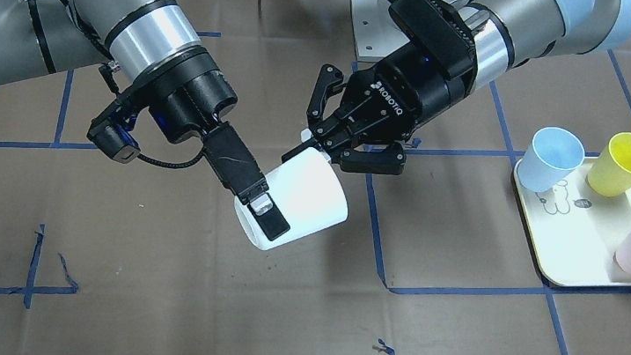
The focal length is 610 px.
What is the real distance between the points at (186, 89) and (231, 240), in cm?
40.2
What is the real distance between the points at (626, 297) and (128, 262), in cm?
70.9
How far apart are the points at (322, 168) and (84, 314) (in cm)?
44.7
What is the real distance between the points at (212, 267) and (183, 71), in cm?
40.0
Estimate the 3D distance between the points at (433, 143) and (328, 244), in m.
0.258
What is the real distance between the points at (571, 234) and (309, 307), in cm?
41.8
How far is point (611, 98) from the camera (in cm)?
105.9
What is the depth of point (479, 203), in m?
0.945
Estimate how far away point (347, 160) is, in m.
0.560
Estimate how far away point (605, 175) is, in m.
0.923
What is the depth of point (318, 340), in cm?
82.8
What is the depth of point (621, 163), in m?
0.912
